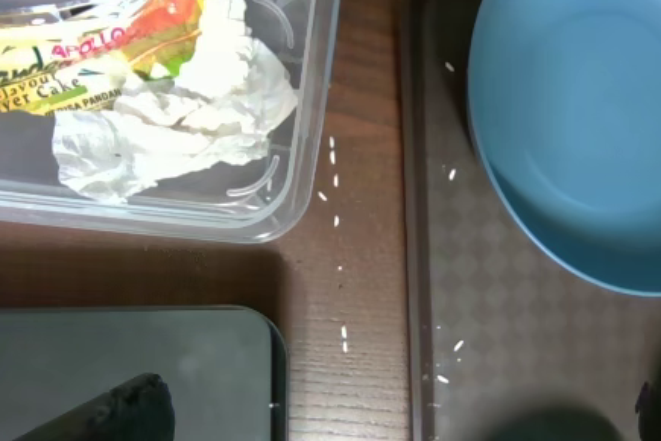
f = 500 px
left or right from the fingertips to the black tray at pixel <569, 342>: Right.
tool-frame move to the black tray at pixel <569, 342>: Right: 96 mm / down: 113 mm / forward: 157 mm.
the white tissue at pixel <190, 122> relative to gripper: Left: 91 mm / up: 20 mm / forward: 138 mm.
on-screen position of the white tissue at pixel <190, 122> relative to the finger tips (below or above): Above.
